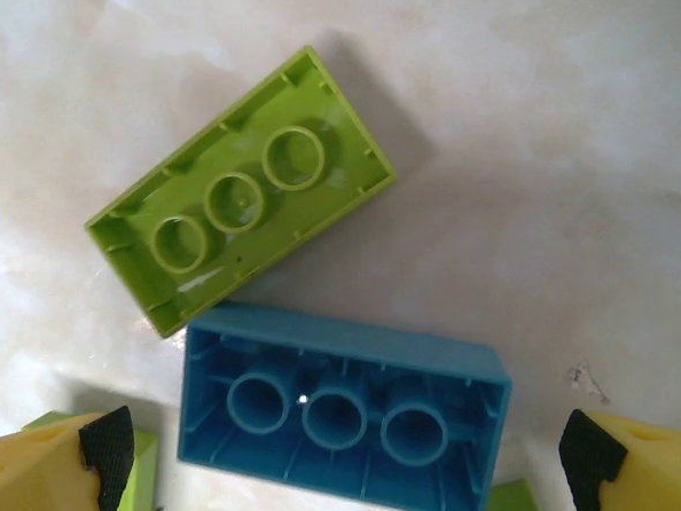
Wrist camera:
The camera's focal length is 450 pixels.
- The spot at (x=658, y=14) — depth (centimeters)?
- about 9.1cm
- Is the spot at (x=650, y=197) less than 20cm away from where the picture was taken? Reply YES or NO.
- YES
- Of the two, the spot at (x=347, y=195) and the spot at (x=42, y=377), which is closest to the camera?
- the spot at (x=347, y=195)
- How far away from the viewer does the spot at (x=581, y=331) sit (centimeters)?
- about 10.1cm
- Tell me the distance from the viewpoint to the spot at (x=287, y=26). Give it in centimeters.
- about 10.2cm
- How far is the spot at (x=347, y=195) away from the spot at (x=581, y=331) (centimeters)?
- about 6.1cm
- distance from the spot at (x=287, y=26) to the spot at (x=658, y=14) (centimeters)?
- about 7.7cm
